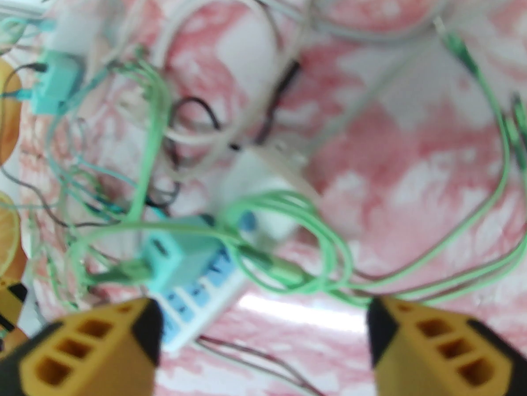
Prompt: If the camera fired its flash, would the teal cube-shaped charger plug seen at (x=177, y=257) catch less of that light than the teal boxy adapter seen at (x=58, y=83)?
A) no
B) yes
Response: A

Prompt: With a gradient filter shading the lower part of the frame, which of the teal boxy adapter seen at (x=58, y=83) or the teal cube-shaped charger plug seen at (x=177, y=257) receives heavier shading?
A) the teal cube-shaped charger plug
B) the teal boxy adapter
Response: A

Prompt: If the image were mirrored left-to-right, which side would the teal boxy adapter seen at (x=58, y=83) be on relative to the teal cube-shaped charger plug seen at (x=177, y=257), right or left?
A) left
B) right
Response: B

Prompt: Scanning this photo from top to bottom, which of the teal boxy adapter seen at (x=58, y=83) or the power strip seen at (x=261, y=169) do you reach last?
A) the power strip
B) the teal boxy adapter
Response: A

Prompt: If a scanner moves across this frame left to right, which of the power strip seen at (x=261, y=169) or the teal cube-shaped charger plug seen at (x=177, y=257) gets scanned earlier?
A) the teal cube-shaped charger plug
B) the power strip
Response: A

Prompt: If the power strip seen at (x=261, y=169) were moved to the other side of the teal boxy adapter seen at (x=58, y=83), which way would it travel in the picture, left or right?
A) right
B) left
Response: B

